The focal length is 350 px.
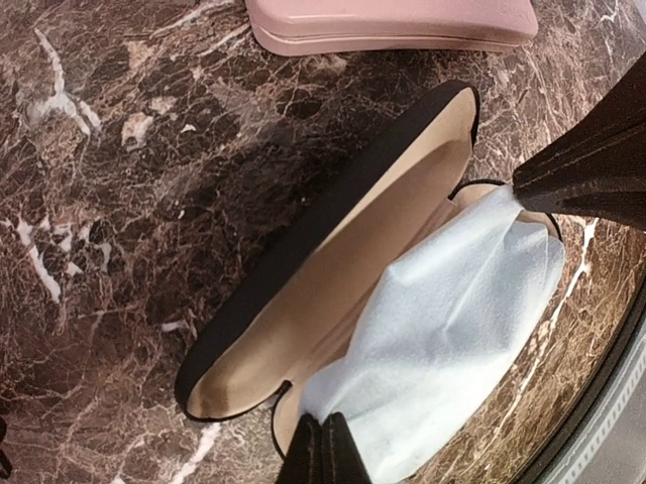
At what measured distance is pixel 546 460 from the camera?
0.687 feet

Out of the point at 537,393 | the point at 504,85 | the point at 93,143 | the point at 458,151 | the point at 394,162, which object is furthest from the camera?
the point at 537,393

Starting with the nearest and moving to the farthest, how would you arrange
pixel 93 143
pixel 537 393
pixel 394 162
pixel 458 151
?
pixel 394 162 < pixel 93 143 < pixel 458 151 < pixel 537 393

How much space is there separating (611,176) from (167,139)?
0.16 metres

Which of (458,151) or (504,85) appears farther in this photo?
(504,85)

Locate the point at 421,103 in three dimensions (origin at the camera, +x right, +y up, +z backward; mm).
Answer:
(35, 45, -102)

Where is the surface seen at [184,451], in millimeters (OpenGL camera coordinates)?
(-61, -97, -134)

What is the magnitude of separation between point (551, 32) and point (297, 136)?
0.23 m

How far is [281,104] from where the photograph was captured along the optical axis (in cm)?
14.0

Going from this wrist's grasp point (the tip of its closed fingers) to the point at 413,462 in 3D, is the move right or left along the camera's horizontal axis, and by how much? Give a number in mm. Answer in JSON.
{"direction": "right", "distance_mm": 32}

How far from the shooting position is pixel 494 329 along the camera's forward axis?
0.11 m

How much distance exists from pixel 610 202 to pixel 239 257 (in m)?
0.14

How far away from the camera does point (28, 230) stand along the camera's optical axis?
11.3cm

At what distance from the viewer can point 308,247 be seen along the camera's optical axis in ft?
0.31

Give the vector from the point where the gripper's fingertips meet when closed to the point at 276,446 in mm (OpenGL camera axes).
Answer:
(-20, -37, -44)

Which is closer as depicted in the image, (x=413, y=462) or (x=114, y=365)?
(x=413, y=462)

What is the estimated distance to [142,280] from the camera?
5.04 inches

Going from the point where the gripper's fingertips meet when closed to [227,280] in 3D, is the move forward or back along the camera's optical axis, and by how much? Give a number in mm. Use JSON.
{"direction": "forward", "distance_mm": 45}

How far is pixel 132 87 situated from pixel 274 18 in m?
0.07

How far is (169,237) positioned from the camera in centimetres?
13.0

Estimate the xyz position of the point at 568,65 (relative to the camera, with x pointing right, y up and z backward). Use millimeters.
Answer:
(199, 139, -195)

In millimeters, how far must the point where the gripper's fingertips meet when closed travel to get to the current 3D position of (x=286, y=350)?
43

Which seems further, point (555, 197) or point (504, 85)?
point (504, 85)

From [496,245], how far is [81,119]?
0.17 m

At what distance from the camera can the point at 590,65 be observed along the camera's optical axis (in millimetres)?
206

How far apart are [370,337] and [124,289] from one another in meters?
0.10

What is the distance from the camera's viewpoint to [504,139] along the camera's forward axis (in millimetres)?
174
